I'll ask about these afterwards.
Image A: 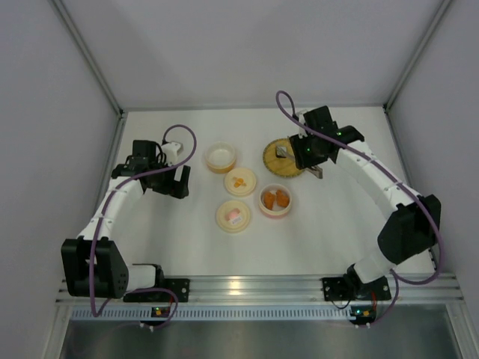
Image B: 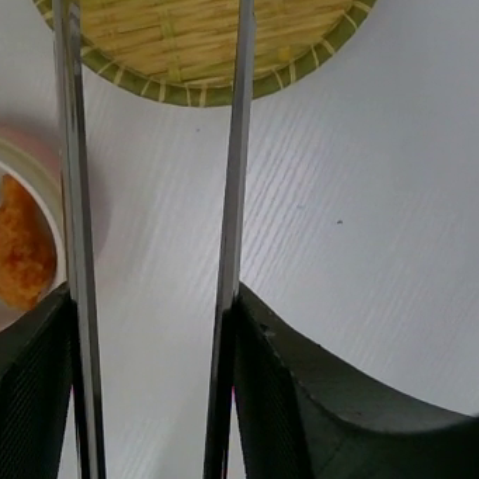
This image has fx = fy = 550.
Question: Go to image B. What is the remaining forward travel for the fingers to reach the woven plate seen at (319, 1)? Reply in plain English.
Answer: Along the gripper's pointing direction, the woven plate seen at (319, 1) lies ahead of the fingertips by 0.164 metres.

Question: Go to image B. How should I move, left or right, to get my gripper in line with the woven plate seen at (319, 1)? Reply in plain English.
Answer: With respect to the fingers, the woven plate seen at (319, 1) is located on the right.

